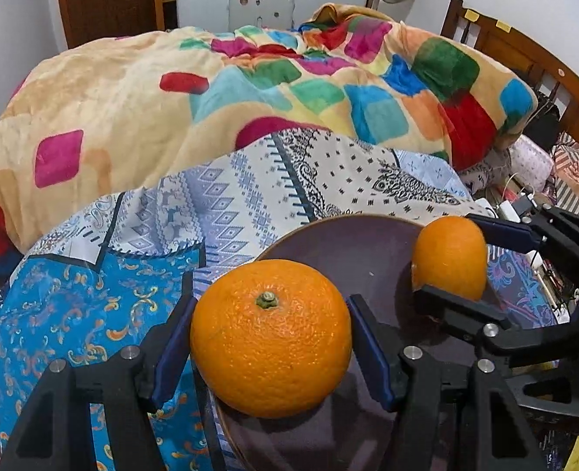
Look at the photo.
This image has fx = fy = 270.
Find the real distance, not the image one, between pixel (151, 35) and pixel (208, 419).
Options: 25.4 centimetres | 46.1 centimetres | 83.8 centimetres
83.8 centimetres
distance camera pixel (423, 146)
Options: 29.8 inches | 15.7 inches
15.7 inches
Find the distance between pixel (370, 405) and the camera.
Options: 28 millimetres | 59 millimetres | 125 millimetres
125 millimetres
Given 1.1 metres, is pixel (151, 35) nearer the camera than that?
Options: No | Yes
Yes
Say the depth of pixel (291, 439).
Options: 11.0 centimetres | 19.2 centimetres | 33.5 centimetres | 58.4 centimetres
11.0 centimetres
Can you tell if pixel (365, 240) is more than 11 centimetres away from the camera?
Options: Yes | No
Yes
